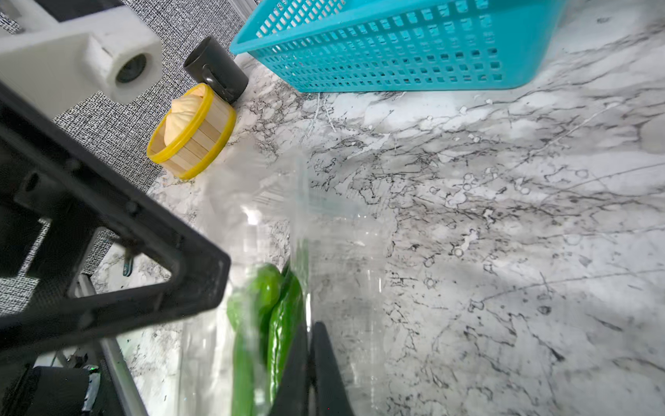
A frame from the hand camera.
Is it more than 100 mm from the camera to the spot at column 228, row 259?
no
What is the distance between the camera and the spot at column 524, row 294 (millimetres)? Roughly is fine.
161
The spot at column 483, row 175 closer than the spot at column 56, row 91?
no
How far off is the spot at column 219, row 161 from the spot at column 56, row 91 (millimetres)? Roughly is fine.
359
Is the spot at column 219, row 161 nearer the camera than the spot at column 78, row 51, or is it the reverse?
spot at column 78, row 51
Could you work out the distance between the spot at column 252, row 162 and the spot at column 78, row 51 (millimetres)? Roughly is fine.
290
